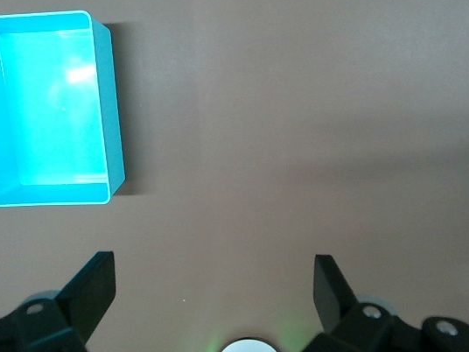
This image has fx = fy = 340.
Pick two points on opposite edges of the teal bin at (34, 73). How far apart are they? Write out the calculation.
Real size ≈ 32.9 cm
Opposite edges: (32, 13), (43, 204)
Size in pixels = √((43 - 32)² + (204 - 13)²) = 191 px
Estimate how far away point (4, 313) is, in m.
0.745
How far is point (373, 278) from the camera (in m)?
0.700
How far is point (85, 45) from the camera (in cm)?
63.9
